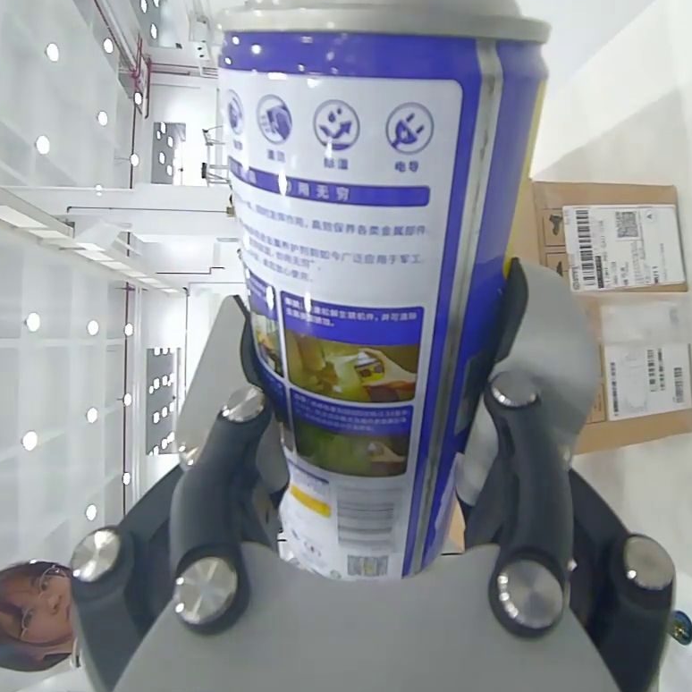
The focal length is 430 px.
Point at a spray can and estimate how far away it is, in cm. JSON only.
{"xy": [383, 73], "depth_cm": 6.2}
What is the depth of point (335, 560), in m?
0.12
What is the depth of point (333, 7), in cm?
6.2
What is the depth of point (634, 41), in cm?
43.1
